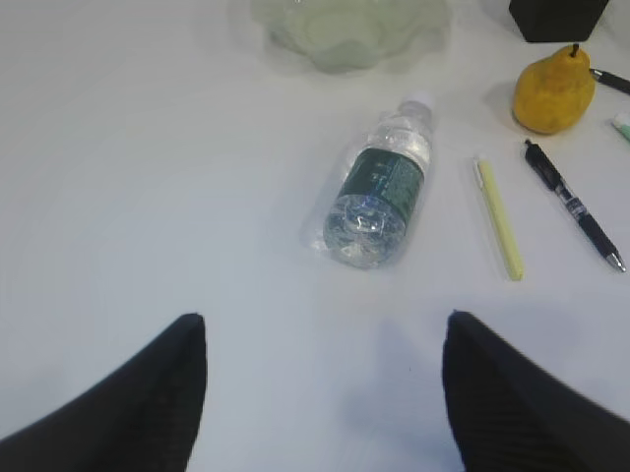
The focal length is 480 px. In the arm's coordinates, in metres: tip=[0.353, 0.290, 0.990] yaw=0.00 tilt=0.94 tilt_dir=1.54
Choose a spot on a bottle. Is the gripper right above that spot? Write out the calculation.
Bottle: pixel (366, 225)
Going straight down, the gripper lands at: (299, 463)
Gap right in the picture ≈ 0.043 m
Gap up in the picture ≈ 0.149 m
Picture right, in the arm's axes = (cos(yaw), sin(yaw)) = (cos(0.00), sin(0.00)) = (1.000, 0.000)
Picture up, in the arm's axes = (-sin(yaw), cos(yaw)) = (0.000, 1.000)
Move = gap right × picture right + gap up × picture up = 0.043 × (1.000, 0.000) + 0.149 × (0.000, 1.000) = (0.043, 0.149) m
New position = tip + move = (0.353, 0.290) + (0.043, 0.149) = (0.396, 0.439) m
Length of the move = √(0.043² + 0.149²) = 0.155 m
Lined up (within 0.02 m)? 0.155 ≥ 0.02, so no
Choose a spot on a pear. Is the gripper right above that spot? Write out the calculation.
Pear: pixel (554, 93)
Going straight down, the gripper lands at: (299, 463)
Gap right in the picture ≈ 0.218 m
Gap up in the picture ≈ 0.296 m
Picture right, in the arm's axes = (cos(yaw), sin(yaw)) = (cos(0.00), sin(0.00)) = (1.000, 0.000)
Picture up, in the arm's axes = (-sin(yaw), cos(yaw)) = (0.000, 1.000)
Move = gap right × picture right + gap up × picture up = 0.218 × (1.000, 0.000) + 0.296 × (0.000, 1.000) = (0.218, 0.296) m
New position = tip + move = (0.353, 0.290) + (0.218, 0.296) = (0.571, 0.586) m
Length of the move = √(0.218² + 0.296²) = 0.368 m
Lined up (within 0.02 m)? 0.368 ≥ 0.02, so no
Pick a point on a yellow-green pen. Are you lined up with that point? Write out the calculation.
Yellow-green pen: pixel (484, 172)
Going straight down, the gripper lands at: (299, 463)
Gap right in the picture ≈ 0.159 m
Gap up in the picture ≈ 0.235 m
Picture right, in the arm's axes = (cos(yaw), sin(yaw)) = (cos(0.00), sin(0.00)) = (1.000, 0.000)
Picture up, in the arm's axes = (-sin(yaw), cos(yaw)) = (0.000, 1.000)
Move = gap right × picture right + gap up × picture up = 0.159 × (1.000, 0.000) + 0.235 × (0.000, 1.000) = (0.159, 0.235) m
New position = tip + move = (0.353, 0.290) + (0.159, 0.235) = (0.512, 0.525) m
Length of the move = √(0.159² + 0.235²) = 0.284 m
Lined up (within 0.02 m)? 0.284 ≥ 0.02, so no
